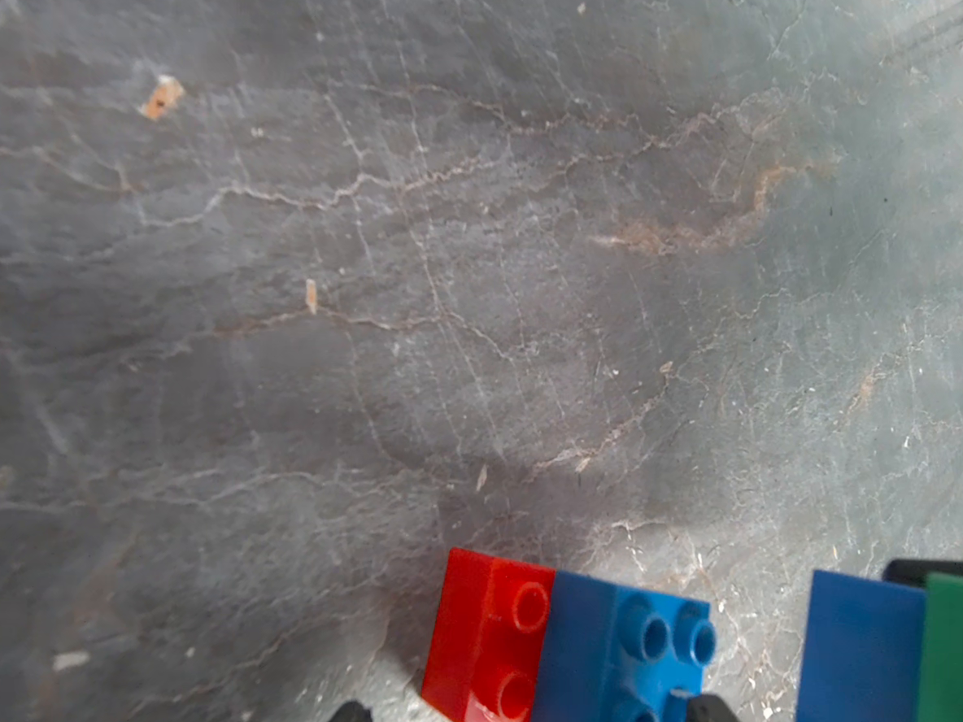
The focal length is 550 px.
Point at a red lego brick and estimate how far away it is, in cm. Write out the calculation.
Position in the image: (488, 640)
Endpoints: (433, 634), (540, 656)
Apparent size = sqrt((540 - 433)^2 + (656 - 634)^2) = 109 px
Actual size ≈ 2.4 cm
Distance = focal length * actual size / apparent size = 550 * 2.4 / 109 = 12.1 cm
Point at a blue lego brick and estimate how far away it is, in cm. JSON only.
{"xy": [621, 682], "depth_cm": 10.5}
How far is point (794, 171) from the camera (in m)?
0.24
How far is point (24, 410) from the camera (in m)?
0.08
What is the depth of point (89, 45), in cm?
9.1
